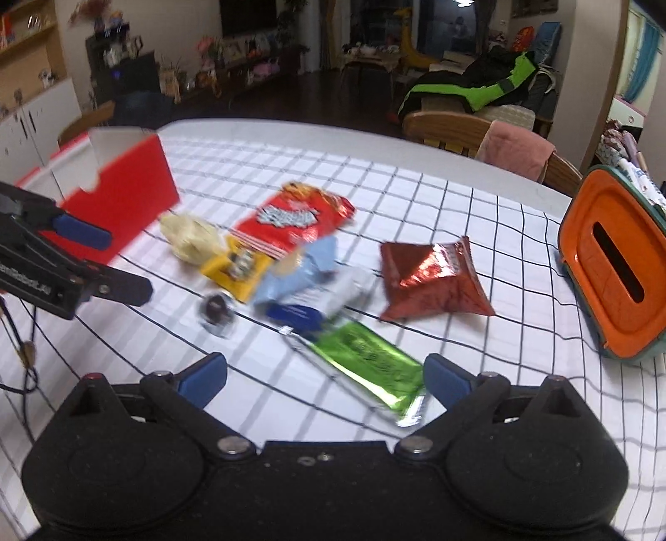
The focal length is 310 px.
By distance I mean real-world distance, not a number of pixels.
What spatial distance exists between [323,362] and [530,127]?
6.060 ft

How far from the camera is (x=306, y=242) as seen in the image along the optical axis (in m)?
0.274

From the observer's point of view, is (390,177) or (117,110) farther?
(117,110)

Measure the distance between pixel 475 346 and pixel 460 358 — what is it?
0.80 inches

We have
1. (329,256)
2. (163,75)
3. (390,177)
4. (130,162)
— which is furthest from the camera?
(163,75)

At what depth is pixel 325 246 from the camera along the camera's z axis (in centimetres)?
26.6

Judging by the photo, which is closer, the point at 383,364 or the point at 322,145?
the point at 383,364

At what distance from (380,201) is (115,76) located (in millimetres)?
2363

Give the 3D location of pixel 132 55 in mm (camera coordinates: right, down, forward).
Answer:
(-1481, -1772, 1531)

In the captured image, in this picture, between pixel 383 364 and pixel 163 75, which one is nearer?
pixel 383 364

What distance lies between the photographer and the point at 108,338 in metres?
0.251

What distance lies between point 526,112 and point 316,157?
1.596 m

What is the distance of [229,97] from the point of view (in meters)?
2.701

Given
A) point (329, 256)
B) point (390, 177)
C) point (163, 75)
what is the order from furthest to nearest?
1. point (163, 75)
2. point (390, 177)
3. point (329, 256)

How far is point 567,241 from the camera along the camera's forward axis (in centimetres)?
27.7

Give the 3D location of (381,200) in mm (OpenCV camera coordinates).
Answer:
(71, -107, 378)

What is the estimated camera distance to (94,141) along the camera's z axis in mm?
410

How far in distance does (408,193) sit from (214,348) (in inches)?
11.93

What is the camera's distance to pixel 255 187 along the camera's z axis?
40.3cm

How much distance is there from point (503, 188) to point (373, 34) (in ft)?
14.924

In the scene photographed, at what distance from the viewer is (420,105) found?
5.056ft

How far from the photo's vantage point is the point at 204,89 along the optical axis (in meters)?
2.394

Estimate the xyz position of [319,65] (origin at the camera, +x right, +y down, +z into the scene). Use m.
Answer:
(-0.093, -3.257, 3.771)
